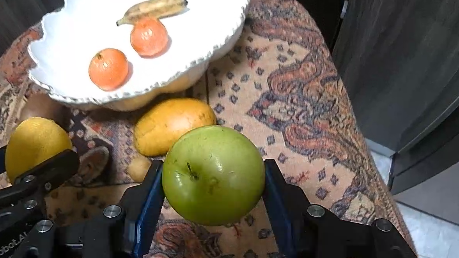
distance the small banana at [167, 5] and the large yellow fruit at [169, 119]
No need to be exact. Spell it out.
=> Eighteen centimetres.
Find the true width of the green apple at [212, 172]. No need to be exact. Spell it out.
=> Four centimetres.
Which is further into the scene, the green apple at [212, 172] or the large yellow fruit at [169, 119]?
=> The large yellow fruit.
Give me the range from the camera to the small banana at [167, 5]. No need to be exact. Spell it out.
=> Thirty centimetres.
